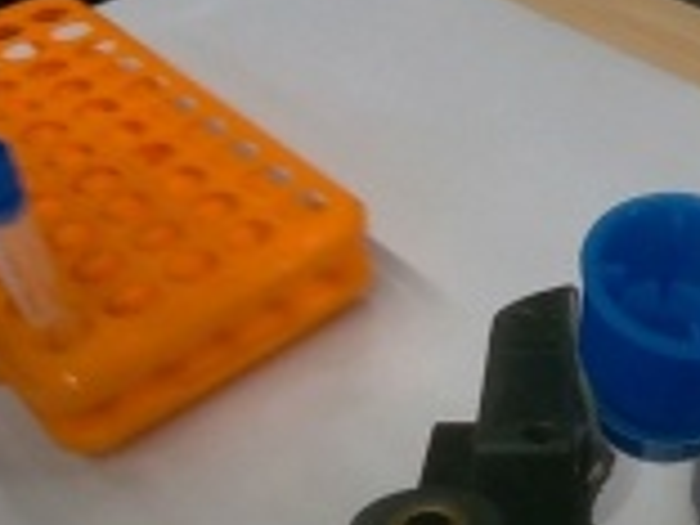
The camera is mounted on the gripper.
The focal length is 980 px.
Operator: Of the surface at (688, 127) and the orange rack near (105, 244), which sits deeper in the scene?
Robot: the surface at (688, 127)
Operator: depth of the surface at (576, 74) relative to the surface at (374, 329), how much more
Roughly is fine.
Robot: 11 centimeters
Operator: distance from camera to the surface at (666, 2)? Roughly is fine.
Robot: 57 centimeters
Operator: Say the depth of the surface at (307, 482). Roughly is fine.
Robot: 33 centimeters
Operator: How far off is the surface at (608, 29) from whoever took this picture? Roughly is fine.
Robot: 55 centimeters
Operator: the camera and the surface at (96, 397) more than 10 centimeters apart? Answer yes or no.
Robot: yes
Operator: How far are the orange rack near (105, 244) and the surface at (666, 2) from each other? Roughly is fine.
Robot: 38 centimeters
